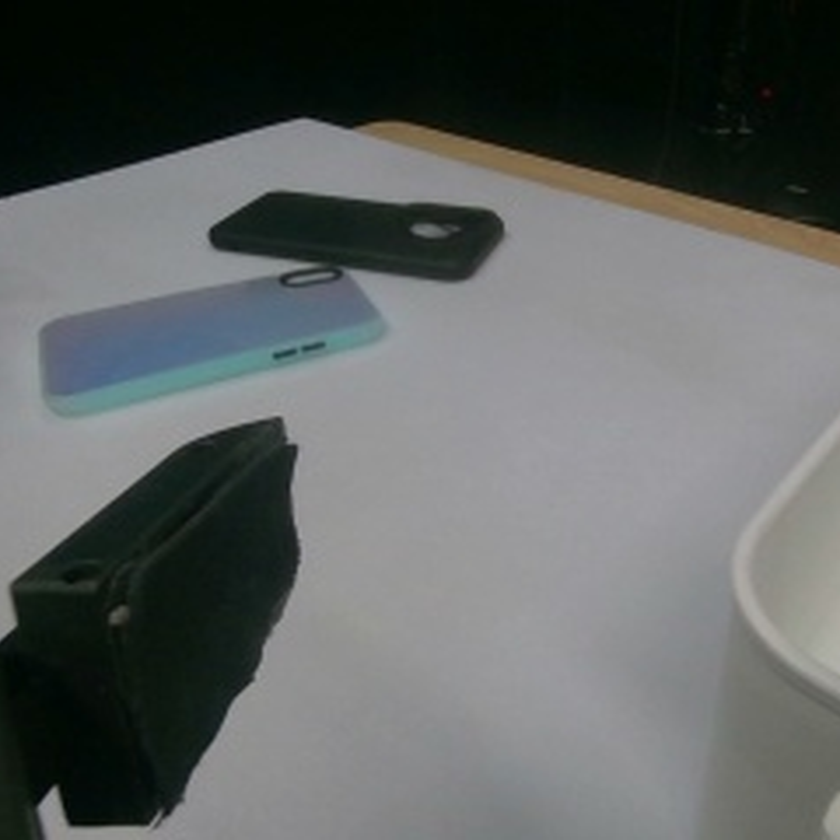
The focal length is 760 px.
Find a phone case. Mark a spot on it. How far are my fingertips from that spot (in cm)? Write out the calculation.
Where the fingertips would meet: at (594, 462), depth ≈ 11.2 cm
Phone case: at (425, 239), depth ≈ 43.0 cm
Forward = object depth − fingertip depth = 43.0 − 11.2 = 31.8 cm
Right of the fingertips ≈ -7.0 cm
Down from the fingertips ≈ -10.7 cm
Straight-line distance = √(forward² + right² + down²) = √(31.8² + (-7.0)² + (-10.7)²) = 34.3 cm
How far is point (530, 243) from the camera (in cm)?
45.2
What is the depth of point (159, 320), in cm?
35.8
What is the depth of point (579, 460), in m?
0.290
